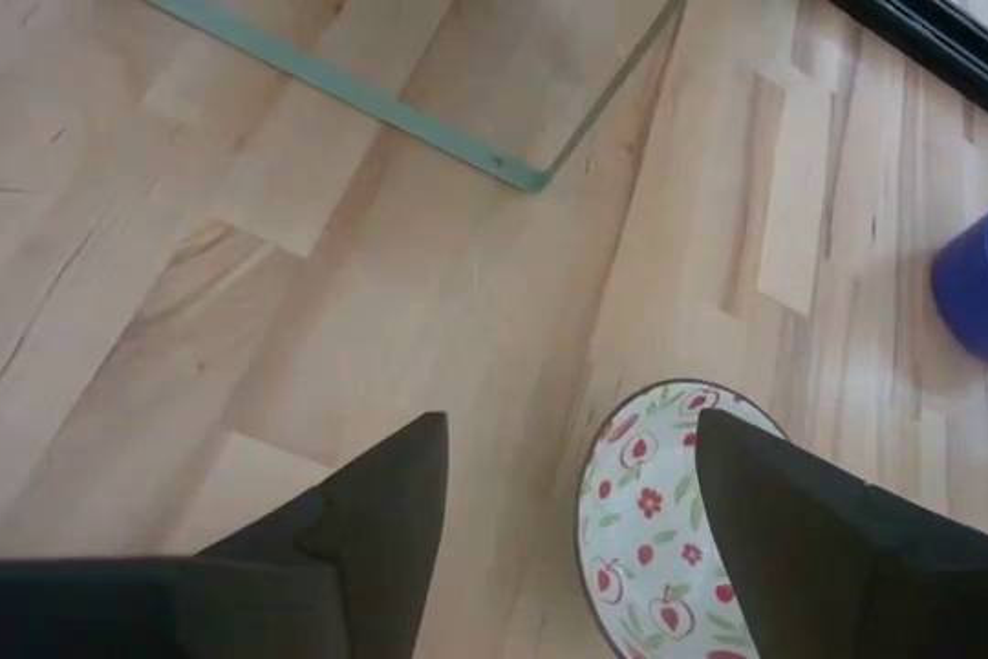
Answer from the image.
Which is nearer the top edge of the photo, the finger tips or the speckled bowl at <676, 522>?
the finger tips

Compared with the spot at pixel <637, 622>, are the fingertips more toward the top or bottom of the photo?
top

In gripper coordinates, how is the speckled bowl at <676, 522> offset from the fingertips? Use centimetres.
right: 6.5 centimeters, down: 13.2 centimeters and forward: 14.4 centimeters

